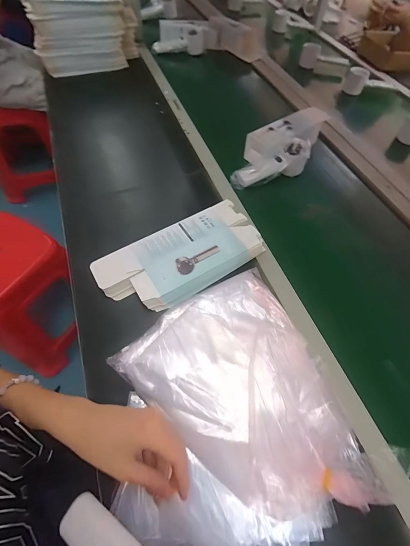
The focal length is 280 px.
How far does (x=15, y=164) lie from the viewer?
1.407 metres

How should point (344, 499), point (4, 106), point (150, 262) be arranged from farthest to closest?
point (4, 106)
point (150, 262)
point (344, 499)

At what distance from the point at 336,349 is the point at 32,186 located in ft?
4.843

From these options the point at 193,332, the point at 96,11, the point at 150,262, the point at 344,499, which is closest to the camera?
the point at 344,499

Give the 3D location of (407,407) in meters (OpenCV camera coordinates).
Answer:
(0.562, 0.373, 0.775)

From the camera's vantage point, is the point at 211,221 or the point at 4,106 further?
the point at 4,106

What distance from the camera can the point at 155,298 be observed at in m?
0.424

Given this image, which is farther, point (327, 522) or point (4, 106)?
point (4, 106)

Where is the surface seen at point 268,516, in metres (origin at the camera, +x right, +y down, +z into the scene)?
(0.070, 0.267, 0.309)

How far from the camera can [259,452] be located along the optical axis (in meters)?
0.311

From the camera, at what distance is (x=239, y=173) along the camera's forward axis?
56.5 centimetres

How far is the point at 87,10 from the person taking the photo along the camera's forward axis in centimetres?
67.1

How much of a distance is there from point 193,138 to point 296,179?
27.1cm

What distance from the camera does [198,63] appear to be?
92.4cm

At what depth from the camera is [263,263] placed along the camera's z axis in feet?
1.623

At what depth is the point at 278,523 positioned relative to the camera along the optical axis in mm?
308

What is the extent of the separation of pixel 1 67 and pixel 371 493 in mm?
1427

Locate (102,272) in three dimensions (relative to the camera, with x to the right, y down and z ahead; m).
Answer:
(-0.161, -0.002, 0.444)

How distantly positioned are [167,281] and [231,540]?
0.314m

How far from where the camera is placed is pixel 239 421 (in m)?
0.336

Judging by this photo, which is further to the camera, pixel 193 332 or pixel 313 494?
pixel 193 332

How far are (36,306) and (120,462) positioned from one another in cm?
70.2

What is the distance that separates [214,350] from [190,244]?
0.185 metres
